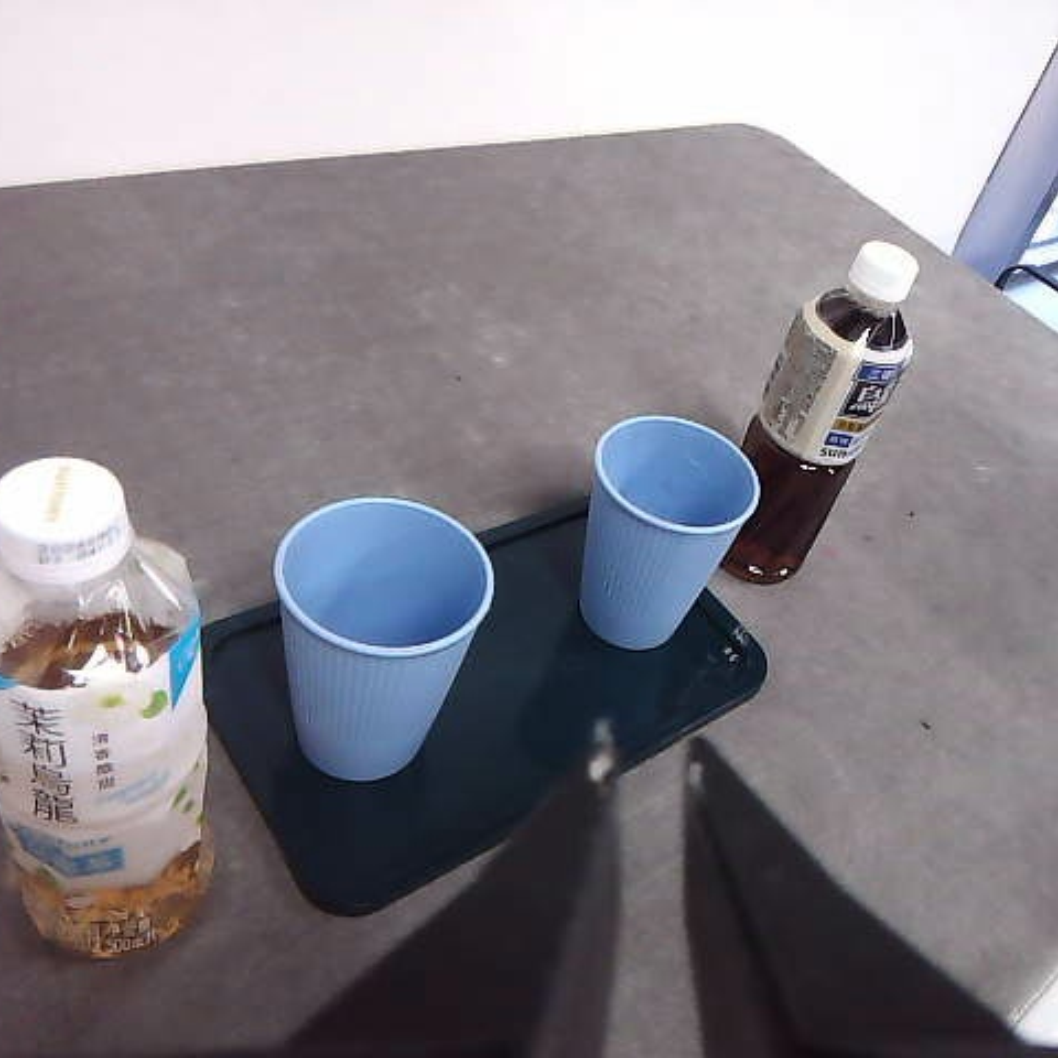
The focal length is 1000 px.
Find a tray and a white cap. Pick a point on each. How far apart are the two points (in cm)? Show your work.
Tray: pixel (360, 843), depth ≈ 42.7 cm
White cap: pixel (60, 530), depth ≈ 26.2 cm
Gap across the image ≈ 13.6 cm
Depth gap = 42.7 - 26.2 = 16.5 cm
Straight-line distance = √(gap across the image² + depth gap²) = √(13.6² + 16.5²) = 21.4 cm
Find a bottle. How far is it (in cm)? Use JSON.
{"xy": [76, 622], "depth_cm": 27.3}
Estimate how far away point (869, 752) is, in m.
0.547
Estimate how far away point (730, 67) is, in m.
1.098
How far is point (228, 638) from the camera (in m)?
0.480
